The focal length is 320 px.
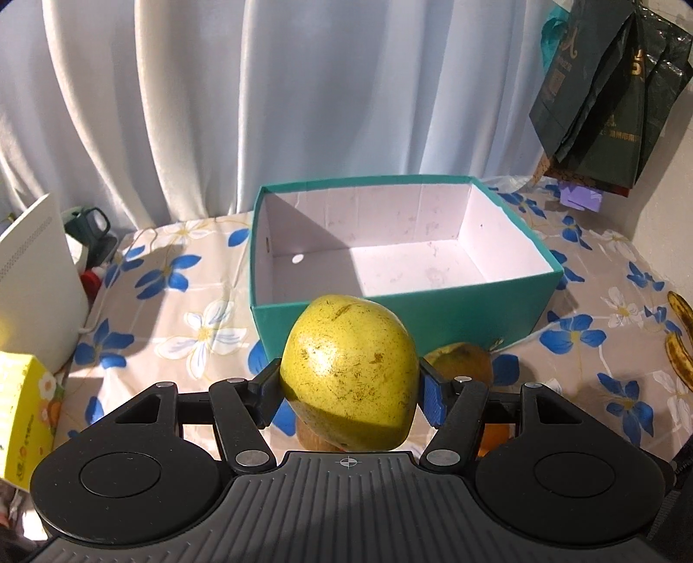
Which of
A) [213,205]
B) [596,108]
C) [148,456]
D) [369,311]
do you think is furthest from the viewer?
[213,205]

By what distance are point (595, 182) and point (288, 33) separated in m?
0.536

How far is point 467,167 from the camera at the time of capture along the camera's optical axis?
1.986 ft

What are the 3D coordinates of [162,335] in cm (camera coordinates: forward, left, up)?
(33.3, 21.5, -5.8)

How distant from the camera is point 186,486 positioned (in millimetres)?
48

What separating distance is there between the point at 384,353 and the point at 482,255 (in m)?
0.355

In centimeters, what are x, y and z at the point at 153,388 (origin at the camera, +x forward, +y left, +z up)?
(8.5, 6.1, -3.2)

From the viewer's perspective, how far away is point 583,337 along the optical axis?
0.326 m

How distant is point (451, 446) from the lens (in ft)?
0.213

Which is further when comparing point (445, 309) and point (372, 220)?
point (372, 220)

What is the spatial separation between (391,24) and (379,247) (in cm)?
36.4

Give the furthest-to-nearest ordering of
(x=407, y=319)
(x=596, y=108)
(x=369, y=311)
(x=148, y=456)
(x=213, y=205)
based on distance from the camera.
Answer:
(x=213, y=205)
(x=596, y=108)
(x=407, y=319)
(x=369, y=311)
(x=148, y=456)

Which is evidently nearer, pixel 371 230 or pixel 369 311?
pixel 369 311

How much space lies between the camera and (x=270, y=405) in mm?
110

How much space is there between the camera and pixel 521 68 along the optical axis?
45.2 centimetres

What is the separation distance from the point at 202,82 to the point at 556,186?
73.8 centimetres

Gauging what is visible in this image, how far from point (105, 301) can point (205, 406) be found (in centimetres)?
41.4

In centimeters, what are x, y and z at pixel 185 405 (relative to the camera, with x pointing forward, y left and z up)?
(8.6, 5.0, -3.7)

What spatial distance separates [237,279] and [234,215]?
17.0 centimetres

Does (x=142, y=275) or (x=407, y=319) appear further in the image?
(x=142, y=275)

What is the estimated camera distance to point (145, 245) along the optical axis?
18.24 inches

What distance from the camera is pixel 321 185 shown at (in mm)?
381

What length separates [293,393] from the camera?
11.6 centimetres
